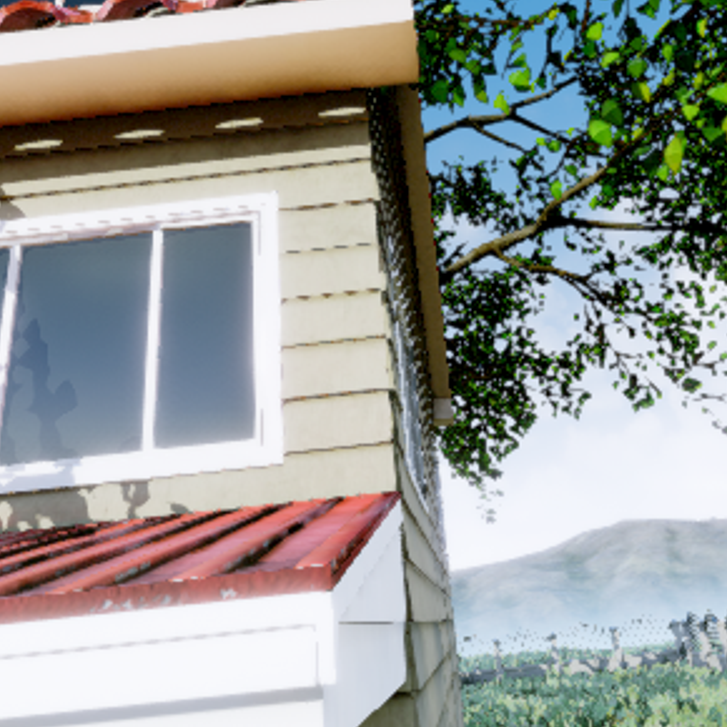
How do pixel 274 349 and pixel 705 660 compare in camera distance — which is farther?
pixel 705 660

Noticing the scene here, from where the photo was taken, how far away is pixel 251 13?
3.90m

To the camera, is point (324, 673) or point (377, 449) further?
point (377, 449)

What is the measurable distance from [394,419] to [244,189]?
1.46m

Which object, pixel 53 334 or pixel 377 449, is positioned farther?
pixel 53 334

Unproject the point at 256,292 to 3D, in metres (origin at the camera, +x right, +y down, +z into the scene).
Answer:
(-0.52, -0.38, 4.03)

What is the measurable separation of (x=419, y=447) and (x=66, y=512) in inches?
116

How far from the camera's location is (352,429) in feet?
12.3

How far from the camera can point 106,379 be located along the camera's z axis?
402cm

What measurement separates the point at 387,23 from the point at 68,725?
3.25 metres

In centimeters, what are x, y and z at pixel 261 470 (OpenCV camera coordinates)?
(-44, 45, 375)

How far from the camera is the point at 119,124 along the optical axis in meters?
4.40

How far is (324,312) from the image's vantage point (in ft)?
12.9

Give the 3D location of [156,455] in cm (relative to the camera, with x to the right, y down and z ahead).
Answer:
(-93, 39, 385)

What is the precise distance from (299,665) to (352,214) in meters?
2.84

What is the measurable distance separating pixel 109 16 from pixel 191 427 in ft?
7.18

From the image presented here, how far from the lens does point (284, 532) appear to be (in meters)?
2.34

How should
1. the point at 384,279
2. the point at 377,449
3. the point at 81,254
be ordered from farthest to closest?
the point at 81,254, the point at 384,279, the point at 377,449

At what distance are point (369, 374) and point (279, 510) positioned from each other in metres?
0.77

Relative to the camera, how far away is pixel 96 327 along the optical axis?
4114 mm

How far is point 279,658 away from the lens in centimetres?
155

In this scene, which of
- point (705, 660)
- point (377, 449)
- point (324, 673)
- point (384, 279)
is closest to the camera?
point (324, 673)

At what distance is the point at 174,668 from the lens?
5.15ft
